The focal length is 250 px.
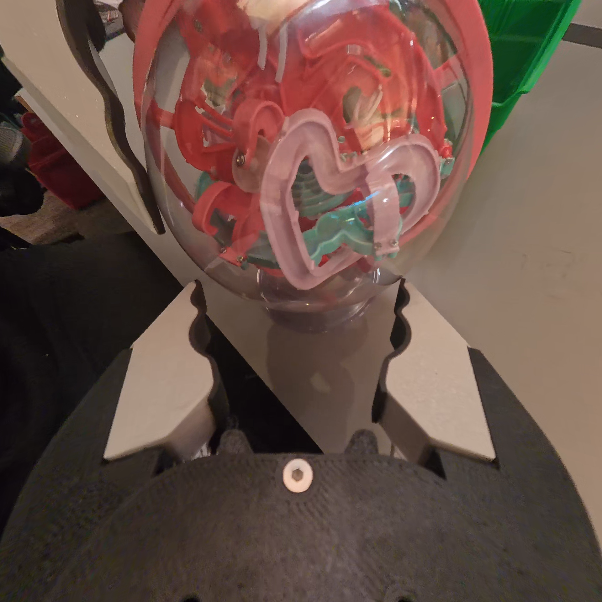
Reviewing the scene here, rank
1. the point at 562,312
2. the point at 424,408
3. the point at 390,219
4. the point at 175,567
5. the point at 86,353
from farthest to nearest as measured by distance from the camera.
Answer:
the point at 86,353
the point at 562,312
the point at 390,219
the point at 424,408
the point at 175,567

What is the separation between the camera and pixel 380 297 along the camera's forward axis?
0.214m

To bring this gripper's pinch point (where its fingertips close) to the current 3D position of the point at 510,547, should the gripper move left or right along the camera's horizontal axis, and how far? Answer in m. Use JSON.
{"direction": "right", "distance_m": 0.034}

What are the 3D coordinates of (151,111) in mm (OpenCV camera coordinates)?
(-56, -71, 95)

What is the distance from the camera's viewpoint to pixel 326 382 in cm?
19.0

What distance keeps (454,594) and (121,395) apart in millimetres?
79

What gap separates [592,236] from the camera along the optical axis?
0.698 ft

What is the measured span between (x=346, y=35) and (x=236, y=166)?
5.3 centimetres

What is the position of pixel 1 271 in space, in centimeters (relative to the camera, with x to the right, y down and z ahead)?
(-33.5, -3.3, 28.2)

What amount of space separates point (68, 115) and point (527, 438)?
167mm

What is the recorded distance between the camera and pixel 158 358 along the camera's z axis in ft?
0.261

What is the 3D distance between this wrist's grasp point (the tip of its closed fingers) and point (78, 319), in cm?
27.9

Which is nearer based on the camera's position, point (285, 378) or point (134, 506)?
point (134, 506)

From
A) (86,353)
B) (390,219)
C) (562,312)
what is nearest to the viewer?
(390,219)

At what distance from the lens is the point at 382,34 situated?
81 mm

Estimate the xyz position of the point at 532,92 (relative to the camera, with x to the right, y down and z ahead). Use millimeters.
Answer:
(274, -246, 299)

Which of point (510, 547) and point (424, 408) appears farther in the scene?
point (424, 408)

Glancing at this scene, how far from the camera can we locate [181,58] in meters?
0.088

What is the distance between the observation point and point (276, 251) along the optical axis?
0.303 feet

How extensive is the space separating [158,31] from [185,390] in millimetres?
124

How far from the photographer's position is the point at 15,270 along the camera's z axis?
28.8 centimetres

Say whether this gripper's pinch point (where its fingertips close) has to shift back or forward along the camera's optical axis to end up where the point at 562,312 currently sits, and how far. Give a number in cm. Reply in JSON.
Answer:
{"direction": "forward", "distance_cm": 3.8}

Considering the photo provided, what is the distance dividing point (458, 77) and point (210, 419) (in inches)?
5.59

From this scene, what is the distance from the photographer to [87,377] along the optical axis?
0.256 m

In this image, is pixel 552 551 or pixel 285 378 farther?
pixel 285 378

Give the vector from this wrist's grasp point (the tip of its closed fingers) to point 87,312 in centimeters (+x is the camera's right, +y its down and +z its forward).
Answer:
(-24.1, 2.8, 13.1)

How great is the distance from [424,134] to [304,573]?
0.121m
